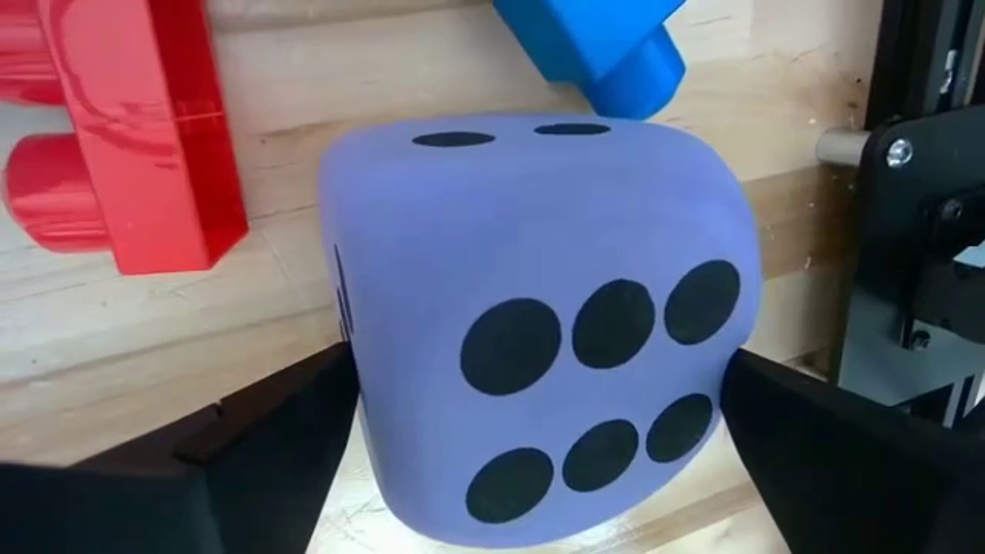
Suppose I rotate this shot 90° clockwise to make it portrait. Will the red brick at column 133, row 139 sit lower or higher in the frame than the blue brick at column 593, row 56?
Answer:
higher
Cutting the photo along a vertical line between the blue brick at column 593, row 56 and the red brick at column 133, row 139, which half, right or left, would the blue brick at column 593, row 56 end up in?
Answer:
right
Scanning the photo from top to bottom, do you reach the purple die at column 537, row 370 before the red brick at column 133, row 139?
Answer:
no
